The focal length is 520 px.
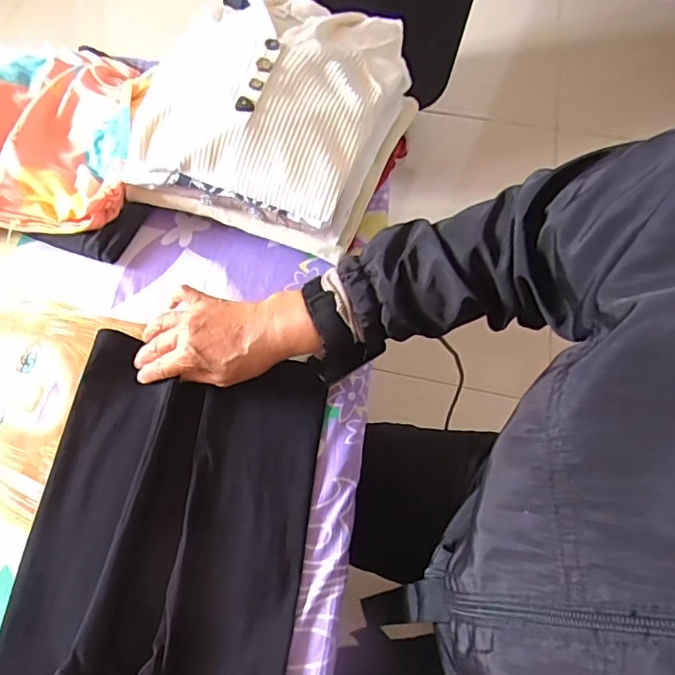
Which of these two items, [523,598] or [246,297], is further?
[246,297]

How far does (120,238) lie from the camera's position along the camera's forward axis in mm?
587

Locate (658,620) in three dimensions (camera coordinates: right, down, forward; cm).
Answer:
(11.8, 10.8, 20.9)

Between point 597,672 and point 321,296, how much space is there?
31.0 centimetres

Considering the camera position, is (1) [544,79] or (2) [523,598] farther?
(1) [544,79]

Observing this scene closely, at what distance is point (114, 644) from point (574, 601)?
0.331 metres

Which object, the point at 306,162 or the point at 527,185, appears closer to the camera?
the point at 527,185

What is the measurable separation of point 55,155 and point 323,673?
61.3 centimetres

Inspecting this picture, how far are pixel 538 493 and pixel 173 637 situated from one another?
0.983ft

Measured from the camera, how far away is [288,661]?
1.280ft

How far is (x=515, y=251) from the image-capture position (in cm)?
40.1

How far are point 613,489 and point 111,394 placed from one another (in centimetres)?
42.8

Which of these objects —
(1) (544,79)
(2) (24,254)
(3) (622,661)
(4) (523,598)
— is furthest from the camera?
(1) (544,79)

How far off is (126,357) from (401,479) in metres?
0.341

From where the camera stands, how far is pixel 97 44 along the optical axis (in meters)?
2.393

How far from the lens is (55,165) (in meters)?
0.594

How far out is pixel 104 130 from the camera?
59.9 centimetres

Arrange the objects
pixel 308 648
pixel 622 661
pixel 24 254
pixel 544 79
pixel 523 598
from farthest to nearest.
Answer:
pixel 544 79 → pixel 24 254 → pixel 308 648 → pixel 523 598 → pixel 622 661

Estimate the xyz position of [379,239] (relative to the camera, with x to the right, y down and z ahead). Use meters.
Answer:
(0.028, -0.074, 0.456)

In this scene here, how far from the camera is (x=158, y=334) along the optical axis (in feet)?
1.594

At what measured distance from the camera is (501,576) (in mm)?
257

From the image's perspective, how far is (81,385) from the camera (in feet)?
1.599

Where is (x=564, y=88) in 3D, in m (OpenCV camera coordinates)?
(0.618, -0.689, 1.800)
